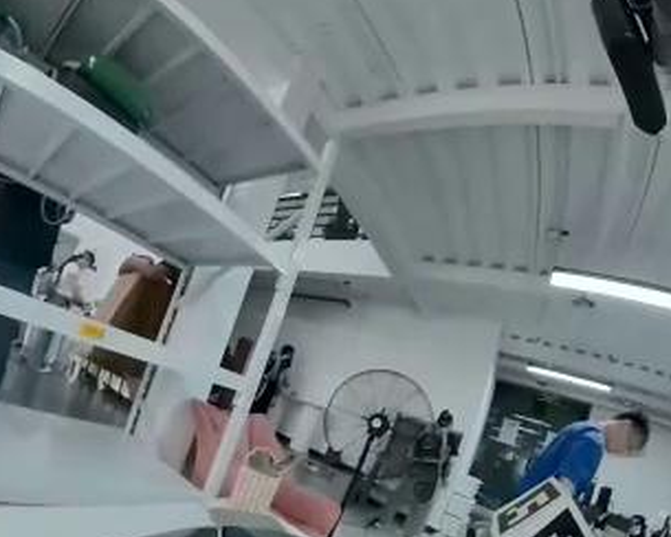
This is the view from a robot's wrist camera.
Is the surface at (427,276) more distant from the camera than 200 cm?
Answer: Yes
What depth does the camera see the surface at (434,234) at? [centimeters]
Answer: 372.2
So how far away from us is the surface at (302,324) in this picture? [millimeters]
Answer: 6078
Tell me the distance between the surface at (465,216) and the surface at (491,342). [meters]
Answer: 2.449
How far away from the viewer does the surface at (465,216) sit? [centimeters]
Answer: 330.9
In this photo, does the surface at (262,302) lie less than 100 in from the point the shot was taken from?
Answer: No
